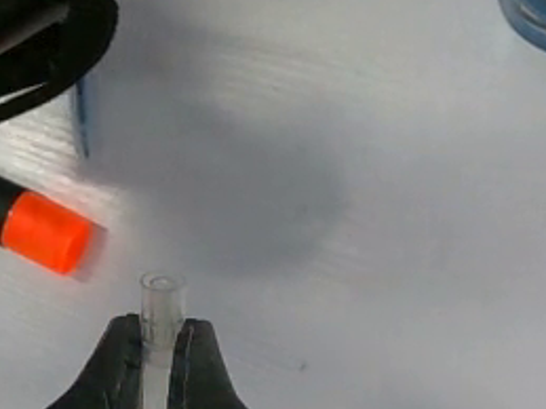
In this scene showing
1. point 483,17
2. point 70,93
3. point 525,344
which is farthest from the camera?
point 70,93

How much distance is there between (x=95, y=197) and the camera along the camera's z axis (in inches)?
13.89

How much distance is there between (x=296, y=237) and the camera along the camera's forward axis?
33.4 cm

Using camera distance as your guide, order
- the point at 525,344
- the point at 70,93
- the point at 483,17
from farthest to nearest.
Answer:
the point at 70,93 → the point at 483,17 → the point at 525,344

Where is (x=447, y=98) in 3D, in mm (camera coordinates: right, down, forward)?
(67, -41, 330)

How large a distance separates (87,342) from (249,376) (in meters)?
0.072

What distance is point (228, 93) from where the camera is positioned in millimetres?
348

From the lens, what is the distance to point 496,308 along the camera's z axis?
31.6 cm

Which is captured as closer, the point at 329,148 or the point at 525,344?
the point at 525,344

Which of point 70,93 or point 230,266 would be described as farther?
point 70,93

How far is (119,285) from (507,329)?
0.509 ft

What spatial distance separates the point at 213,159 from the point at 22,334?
0.113 m

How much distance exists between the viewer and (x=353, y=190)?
0.332 meters

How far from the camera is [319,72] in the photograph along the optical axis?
342mm

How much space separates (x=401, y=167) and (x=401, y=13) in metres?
0.062

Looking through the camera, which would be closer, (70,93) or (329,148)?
(329,148)

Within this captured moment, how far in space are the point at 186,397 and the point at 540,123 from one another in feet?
0.830

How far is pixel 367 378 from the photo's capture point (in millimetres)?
321

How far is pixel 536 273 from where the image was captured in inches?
12.40

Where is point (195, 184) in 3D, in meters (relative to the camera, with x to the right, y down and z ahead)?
(-0.033, -0.008, 0.345)

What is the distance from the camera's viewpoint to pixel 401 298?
0.323 metres

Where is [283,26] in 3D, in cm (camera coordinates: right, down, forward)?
(0.4, -7.3, 34.7)

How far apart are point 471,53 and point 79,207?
0.567 ft
